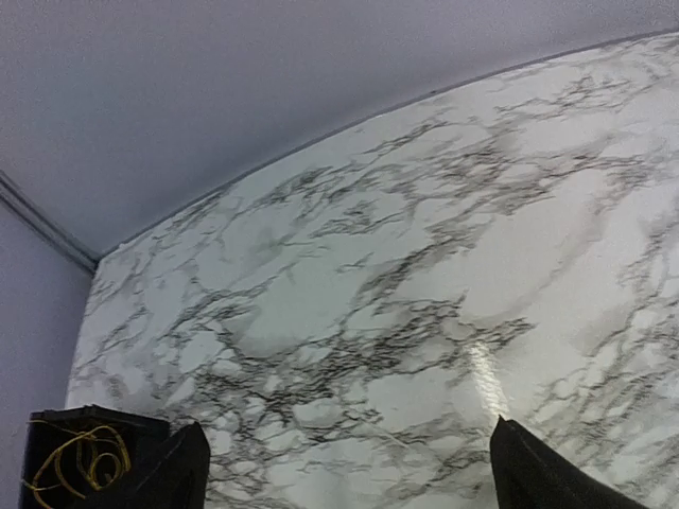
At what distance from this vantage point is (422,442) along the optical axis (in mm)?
206

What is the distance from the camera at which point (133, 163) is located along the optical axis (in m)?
0.446

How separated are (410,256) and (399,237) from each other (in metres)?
0.024

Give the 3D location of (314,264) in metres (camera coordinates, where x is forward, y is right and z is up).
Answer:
(0.327, -0.029, -0.003)

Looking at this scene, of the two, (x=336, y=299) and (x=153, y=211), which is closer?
(x=336, y=299)

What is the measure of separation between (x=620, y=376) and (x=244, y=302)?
1.040 feet

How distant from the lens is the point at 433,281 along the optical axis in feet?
0.886

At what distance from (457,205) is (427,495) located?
0.760 ft

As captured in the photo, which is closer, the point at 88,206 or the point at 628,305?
the point at 628,305

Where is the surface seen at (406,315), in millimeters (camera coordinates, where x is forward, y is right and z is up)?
(263, 45, -40)

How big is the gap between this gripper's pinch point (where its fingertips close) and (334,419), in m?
0.155

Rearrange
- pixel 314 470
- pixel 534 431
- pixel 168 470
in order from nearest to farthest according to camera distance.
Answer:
pixel 168 470 < pixel 534 431 < pixel 314 470

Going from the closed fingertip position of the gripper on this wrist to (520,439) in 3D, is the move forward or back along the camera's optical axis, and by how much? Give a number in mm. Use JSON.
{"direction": "back", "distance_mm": 17}

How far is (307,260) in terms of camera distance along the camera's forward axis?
0.333m

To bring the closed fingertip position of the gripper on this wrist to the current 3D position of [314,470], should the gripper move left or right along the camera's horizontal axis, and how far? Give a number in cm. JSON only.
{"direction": "left", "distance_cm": 2.3}

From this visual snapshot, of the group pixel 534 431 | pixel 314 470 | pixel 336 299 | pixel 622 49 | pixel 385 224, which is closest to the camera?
pixel 534 431

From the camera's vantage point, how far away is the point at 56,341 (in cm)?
44.2

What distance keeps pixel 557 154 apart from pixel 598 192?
0.197ft

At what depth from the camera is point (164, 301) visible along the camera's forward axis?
0.385 metres

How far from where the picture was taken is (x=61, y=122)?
1.200 feet

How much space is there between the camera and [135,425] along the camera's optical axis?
23.4 centimetres

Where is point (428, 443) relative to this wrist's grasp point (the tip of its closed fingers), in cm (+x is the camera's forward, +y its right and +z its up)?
(11.1, 5.1, -6.2)

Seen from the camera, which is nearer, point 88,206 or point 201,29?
point 201,29

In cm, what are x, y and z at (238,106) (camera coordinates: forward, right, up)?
(42.0, -13.9, 20.0)

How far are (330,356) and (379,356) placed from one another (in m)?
0.039

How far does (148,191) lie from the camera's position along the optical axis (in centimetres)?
48.7

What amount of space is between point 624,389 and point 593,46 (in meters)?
0.479
